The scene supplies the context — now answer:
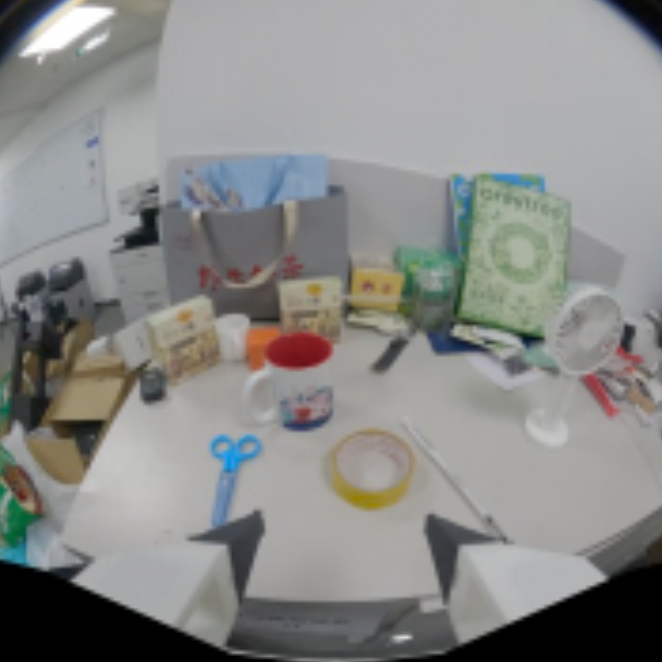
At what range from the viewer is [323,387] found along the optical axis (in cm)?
37.5

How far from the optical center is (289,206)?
47.0 cm

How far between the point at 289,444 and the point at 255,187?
1.446 feet

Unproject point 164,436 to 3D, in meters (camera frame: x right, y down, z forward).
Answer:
(-0.220, 0.133, 0.378)

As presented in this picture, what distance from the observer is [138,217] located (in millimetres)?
2347

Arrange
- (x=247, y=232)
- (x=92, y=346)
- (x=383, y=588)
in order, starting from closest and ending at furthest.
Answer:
(x=383, y=588)
(x=247, y=232)
(x=92, y=346)

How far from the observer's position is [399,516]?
285 millimetres

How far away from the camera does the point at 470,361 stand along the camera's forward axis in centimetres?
52.2

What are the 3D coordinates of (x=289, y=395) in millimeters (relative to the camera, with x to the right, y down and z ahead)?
(-47, 72, 366)

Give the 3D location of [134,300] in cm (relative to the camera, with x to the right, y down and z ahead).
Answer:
(-133.7, -24.2, 196.8)

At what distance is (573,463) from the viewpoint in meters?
0.316

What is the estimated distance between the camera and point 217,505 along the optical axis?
28.8 cm

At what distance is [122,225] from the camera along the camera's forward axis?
7.782 feet

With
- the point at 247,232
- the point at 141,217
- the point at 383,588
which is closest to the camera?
the point at 383,588

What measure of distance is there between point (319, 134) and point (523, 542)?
710 mm

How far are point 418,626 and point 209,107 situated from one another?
3.180 ft

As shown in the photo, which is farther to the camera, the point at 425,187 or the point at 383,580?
the point at 425,187

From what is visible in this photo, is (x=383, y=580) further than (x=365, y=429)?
No

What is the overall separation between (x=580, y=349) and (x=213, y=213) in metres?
0.532

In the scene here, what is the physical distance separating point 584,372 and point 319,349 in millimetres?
330

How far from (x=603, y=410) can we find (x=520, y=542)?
0.317 metres

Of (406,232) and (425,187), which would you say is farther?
(406,232)

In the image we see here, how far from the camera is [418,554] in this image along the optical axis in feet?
0.806
